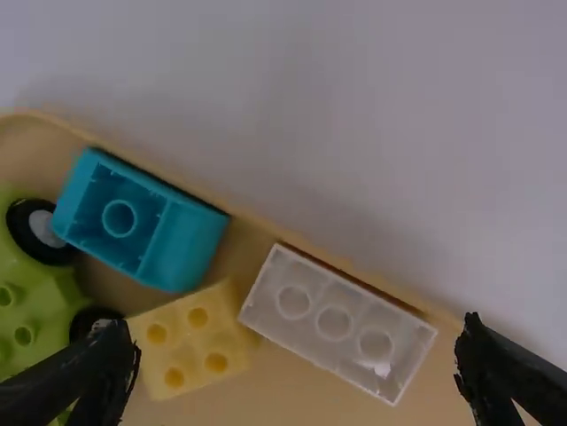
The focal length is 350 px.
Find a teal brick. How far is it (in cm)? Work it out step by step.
Pixel: (137, 223)
Endpoints: (64, 187), (209, 261)
Apparent size = √((209 - 64)² + (261 - 187)²) = 163 px
Physical size ≈ 5.9 cm
Distance from the camera = focal length · physical size / apparent size = 350 · 5.9 / 163 = 12.7 cm
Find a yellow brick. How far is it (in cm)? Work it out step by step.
Pixel: (187, 339)
Endpoints: (180, 299), (210, 383)
Apparent size = √((210 - 180)² + (383 - 299)²) = 89 px
Physical size ≈ 3.1 cm
Distance from the camera = focal length · physical size / apparent size = 350 · 3.1 / 89 = 12.2 cm
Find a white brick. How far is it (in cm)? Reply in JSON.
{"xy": [337, 322], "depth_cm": 12.3}
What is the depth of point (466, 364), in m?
0.090
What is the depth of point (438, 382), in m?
0.130
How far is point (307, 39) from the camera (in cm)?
13.4
